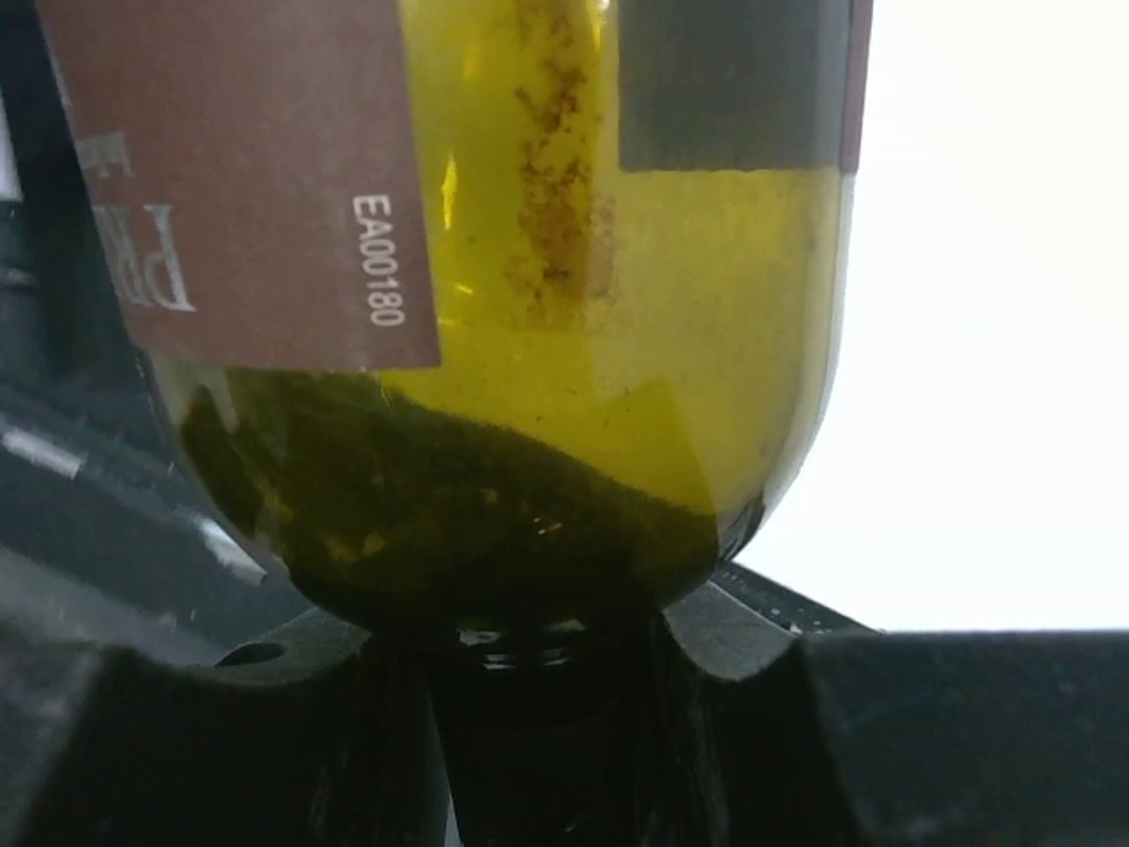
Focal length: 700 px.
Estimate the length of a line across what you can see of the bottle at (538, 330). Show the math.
Actual size ≈ 7.7 cm
Edge pixels: (131, 330), (835, 330)
Size in the image = 835 - 131 = 704 px
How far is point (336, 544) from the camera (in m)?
0.07
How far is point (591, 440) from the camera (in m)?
0.07
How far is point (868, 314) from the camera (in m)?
0.27
